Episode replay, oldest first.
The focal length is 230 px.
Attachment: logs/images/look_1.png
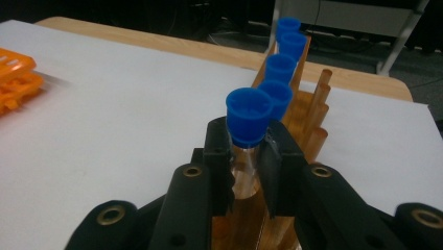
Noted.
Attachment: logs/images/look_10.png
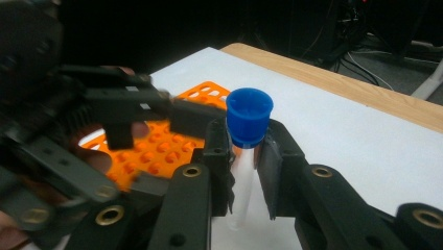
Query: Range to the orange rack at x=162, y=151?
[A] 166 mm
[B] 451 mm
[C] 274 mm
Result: C
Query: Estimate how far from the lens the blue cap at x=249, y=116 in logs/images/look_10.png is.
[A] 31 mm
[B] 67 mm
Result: B
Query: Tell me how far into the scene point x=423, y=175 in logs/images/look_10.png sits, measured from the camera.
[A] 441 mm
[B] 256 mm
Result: B
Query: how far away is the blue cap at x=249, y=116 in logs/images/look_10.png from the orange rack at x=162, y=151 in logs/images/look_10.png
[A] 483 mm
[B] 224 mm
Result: B
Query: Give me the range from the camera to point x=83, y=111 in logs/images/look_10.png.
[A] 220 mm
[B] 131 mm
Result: B
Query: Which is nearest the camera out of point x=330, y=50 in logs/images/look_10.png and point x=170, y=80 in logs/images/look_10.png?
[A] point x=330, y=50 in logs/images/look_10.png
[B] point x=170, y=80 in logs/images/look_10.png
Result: B
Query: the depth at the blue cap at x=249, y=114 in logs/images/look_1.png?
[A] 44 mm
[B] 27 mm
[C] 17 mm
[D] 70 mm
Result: D
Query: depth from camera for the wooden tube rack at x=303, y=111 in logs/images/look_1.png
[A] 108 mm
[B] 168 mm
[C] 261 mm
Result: C
